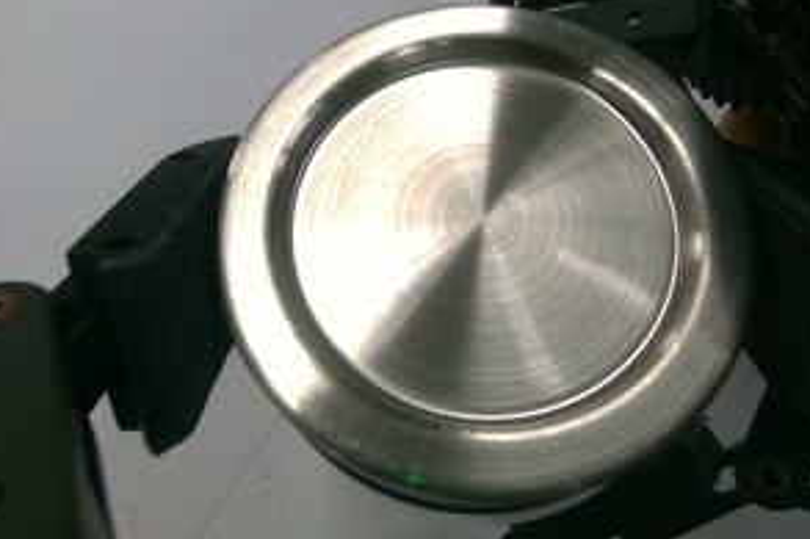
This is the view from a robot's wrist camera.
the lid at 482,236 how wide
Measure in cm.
Around 7.1 cm

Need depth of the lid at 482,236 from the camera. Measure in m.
Around 0.083 m

